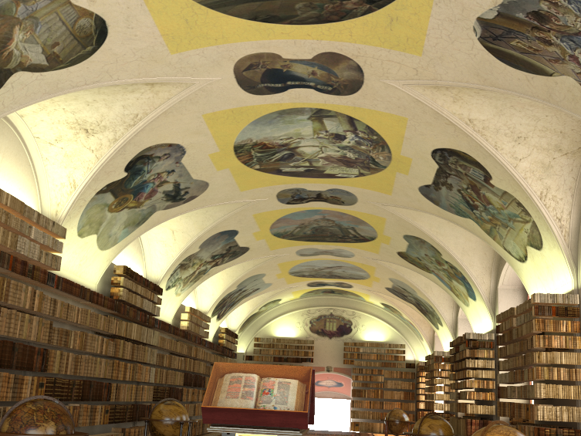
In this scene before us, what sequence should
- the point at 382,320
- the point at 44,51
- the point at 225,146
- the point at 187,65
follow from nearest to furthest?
the point at 44,51 → the point at 187,65 → the point at 225,146 → the point at 382,320

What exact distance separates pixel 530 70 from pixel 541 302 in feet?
16.7

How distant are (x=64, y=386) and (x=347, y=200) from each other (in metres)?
9.81

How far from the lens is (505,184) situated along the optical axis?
46.5 feet

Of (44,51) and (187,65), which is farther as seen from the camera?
(187,65)

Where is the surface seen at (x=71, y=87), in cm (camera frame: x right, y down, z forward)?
(-368, -219, 1159)

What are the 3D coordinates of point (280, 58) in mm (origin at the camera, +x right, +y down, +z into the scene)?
(-180, -2855, 12353)

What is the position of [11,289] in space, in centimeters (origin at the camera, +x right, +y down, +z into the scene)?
(-500, 128, 1220)

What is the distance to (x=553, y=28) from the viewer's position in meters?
9.15

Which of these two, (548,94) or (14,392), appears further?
(14,392)

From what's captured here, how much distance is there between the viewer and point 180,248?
863 inches

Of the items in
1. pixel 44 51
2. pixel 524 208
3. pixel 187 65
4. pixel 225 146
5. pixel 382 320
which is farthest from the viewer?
pixel 382 320

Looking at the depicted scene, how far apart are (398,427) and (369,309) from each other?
14.5 meters

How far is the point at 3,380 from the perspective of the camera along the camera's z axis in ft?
39.3

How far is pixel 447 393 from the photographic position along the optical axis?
99.0ft

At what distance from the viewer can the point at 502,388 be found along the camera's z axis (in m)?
15.8

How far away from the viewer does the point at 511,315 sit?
1522 centimetres

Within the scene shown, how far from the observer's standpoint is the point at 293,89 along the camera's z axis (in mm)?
13573

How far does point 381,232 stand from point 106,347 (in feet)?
33.6

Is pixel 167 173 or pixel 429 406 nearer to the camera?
pixel 167 173

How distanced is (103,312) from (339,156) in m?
7.69

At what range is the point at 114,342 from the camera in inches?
701

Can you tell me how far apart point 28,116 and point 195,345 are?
54.8 ft
